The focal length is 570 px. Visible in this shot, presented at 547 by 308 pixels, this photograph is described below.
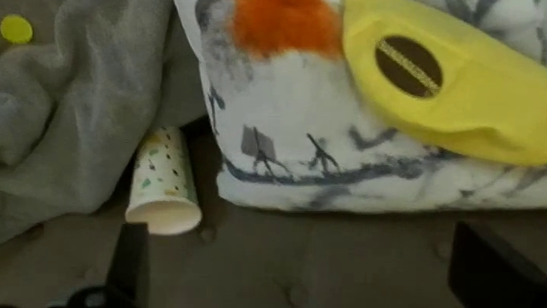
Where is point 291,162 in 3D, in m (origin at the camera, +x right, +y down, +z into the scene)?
(0.014, 0.008, 0.498)

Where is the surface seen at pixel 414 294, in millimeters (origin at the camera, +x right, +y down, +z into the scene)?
(129, 131, 545)

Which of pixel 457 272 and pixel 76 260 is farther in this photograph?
pixel 76 260

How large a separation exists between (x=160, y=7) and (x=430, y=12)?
0.895ft

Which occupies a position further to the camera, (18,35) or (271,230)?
(271,230)

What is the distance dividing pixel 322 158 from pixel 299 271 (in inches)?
6.78

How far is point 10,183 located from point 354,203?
387 mm

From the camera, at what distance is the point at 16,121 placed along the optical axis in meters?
0.567

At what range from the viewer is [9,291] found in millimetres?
681

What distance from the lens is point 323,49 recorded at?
16.41 inches

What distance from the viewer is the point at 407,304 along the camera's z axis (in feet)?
1.778

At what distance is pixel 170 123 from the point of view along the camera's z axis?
2.164 ft

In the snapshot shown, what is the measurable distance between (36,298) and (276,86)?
429 millimetres

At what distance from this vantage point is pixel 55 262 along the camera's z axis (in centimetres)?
68.9

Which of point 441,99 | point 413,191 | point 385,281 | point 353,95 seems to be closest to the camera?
point 441,99

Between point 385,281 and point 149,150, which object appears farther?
point 149,150

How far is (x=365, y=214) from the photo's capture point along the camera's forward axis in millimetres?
608

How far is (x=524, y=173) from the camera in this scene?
0.470m

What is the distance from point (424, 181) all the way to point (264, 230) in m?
0.223

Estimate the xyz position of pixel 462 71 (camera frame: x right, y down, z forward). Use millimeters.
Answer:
(116, -51, 375)

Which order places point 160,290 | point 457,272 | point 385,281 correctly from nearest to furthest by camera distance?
point 457,272, point 385,281, point 160,290

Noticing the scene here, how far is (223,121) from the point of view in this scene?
0.519 meters

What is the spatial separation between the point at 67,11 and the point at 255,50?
239 millimetres
